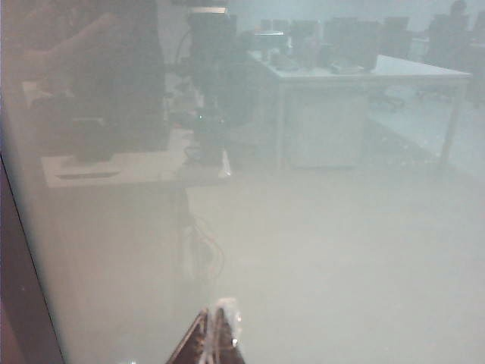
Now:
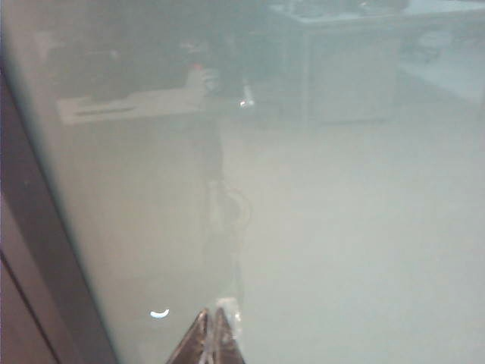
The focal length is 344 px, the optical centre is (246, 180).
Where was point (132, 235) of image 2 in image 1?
[115, 332]
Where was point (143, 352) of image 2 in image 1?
out of view
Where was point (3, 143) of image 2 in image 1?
[7, 261]
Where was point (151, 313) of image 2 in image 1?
out of view
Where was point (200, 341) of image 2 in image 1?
on the gripper
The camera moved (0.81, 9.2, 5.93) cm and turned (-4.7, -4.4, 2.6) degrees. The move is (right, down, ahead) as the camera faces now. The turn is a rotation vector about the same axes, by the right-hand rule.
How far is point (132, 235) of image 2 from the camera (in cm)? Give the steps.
Same point in image 1: (115, 332)
Lens distortion: small
Without the rotation = (115, 332) rotated by (4.7, 4.4, -2.6) degrees = (154, 301)
Parallax in y = 301 - 235 = 66 px
Pixels from centre = 301 - 180 = 121 px
Depth = (focal length * move down - pixels from centre * move ahead) / parallax = (344 * 9.2 - 121 * 5.93) / 66 = (3164.8 - 717.53) / 66 = 2447.27 / 66 = 37.1 cm
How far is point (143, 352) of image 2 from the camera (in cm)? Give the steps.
Same point in image 1: out of view, so can't triangulate
Depth: about 46.5 cm
